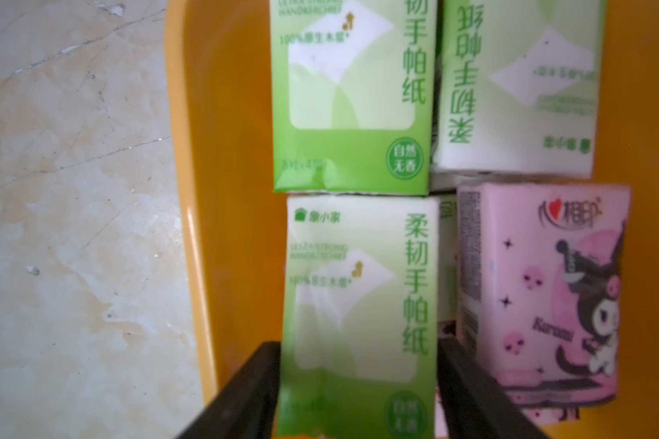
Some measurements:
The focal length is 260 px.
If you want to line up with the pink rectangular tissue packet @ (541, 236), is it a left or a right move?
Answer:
Right
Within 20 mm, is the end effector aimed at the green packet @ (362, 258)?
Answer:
No
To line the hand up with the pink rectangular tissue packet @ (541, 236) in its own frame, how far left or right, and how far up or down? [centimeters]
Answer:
Right 6.1 cm, up 4.3 cm
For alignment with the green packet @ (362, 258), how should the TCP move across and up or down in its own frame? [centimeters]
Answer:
Right 0.2 cm, up 3.8 cm
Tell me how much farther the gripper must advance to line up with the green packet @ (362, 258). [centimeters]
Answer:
Approx. 0.6 cm
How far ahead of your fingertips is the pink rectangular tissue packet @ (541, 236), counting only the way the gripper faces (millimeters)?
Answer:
Approx. 12 mm
